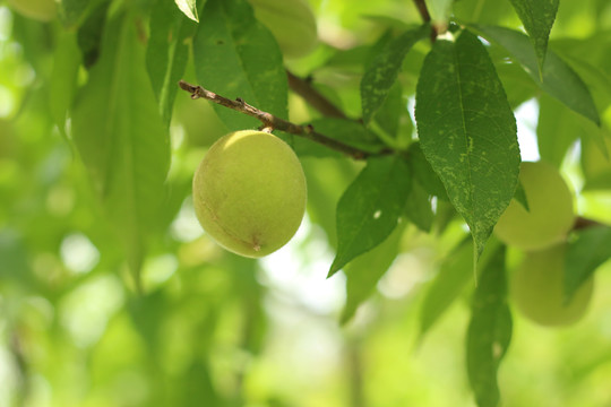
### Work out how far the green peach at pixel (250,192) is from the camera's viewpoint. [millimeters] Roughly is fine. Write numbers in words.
Three hundred fifty-one millimetres

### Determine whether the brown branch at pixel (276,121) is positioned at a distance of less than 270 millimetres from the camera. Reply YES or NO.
NO

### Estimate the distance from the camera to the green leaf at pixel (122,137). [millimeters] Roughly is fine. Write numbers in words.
Five hundred millimetres

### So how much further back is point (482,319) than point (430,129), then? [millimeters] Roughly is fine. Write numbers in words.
One hundred thirty-two millimetres

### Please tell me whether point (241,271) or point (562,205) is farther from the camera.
Point (241,271)

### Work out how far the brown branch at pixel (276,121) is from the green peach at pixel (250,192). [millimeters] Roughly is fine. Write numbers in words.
Thirty-four millimetres

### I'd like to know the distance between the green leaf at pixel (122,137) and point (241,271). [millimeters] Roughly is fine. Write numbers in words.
One hundred ninety-two millimetres

